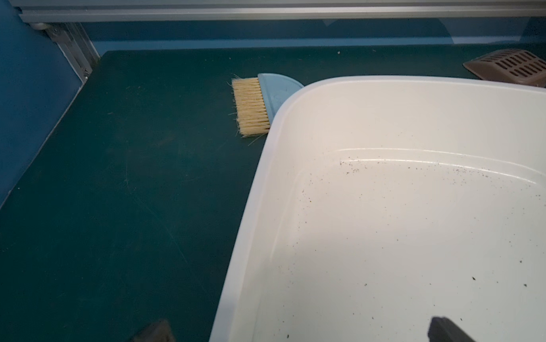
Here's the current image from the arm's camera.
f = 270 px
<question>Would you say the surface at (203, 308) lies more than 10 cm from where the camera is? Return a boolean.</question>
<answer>true</answer>
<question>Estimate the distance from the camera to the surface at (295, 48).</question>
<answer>Depth: 42.1 cm.</answer>
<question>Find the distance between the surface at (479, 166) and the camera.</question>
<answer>Close to 25.7 cm.</answer>
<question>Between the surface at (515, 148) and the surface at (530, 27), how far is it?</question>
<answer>They're about 32.1 cm apart.</answer>
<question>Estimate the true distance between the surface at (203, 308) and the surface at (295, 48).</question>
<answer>Straight line: 36.0 cm.</answer>
